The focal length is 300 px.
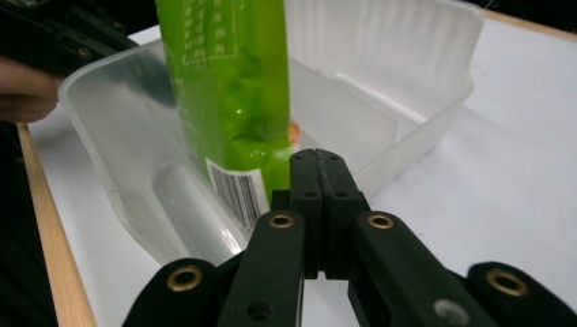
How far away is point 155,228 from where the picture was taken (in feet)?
0.635

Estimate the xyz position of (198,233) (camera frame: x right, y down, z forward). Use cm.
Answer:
(-6.0, 4.7, 19.7)

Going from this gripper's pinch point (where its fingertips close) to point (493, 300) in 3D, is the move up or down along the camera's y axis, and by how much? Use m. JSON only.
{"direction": "down", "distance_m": 0.018}

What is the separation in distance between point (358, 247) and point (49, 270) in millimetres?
215

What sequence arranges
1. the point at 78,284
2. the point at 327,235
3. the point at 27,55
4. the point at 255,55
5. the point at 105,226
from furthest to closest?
the point at 105,226 > the point at 78,284 > the point at 27,55 > the point at 255,55 > the point at 327,235

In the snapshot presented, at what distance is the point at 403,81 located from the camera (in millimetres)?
250

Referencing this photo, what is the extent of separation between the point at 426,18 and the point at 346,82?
0.313 ft

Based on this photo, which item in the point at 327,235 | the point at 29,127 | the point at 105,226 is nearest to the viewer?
the point at 327,235

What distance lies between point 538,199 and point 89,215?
31.5cm

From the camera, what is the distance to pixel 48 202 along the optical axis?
0.227 m

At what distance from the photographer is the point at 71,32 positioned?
0.600 ft

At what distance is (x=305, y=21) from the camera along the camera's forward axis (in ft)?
0.822

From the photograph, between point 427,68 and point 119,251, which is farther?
point 427,68

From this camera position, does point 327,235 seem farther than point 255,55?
No

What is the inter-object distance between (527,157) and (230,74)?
0.230 meters

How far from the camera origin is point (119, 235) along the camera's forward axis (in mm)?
204

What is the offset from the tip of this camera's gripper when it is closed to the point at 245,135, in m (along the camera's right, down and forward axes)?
(-0.028, -0.019, 0.020)

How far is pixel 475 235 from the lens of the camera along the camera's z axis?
0.185 metres

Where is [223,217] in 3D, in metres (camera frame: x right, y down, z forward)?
(-0.044, 0.037, 0.204)

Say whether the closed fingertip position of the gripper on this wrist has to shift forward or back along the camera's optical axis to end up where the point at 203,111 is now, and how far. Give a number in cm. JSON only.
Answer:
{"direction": "forward", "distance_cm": 3.2}

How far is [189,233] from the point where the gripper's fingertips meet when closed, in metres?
0.120

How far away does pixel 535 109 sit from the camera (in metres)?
0.255

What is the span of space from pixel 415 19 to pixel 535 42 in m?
0.208

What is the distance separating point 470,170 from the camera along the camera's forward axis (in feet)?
0.711

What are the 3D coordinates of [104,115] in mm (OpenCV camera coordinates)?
(-114, -30, 182)

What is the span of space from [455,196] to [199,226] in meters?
0.177

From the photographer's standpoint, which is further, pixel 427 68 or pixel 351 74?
pixel 351 74
